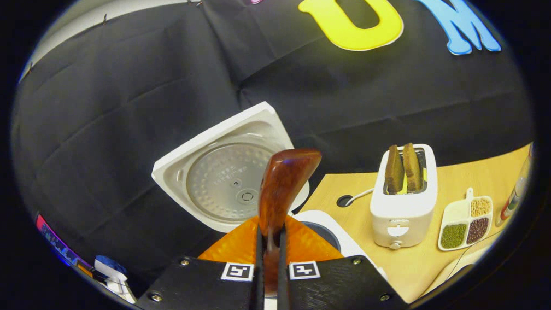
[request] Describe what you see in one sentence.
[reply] My gripper is holding a glossy brown wooden object, with an open white-lidded appliance behind it, and on a light wooden table to the right are a white toaster with two slices of bread and a white divided dish of grains or beans, all in front of a black cloth backdrop.
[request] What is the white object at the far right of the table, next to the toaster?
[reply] It's a white divided dish holding what look like different grains or beans.
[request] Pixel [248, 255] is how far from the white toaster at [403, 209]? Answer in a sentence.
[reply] Taking depth into account, the white toaster at [403, 209] and pixel [248, 255] are 265 mm apart.
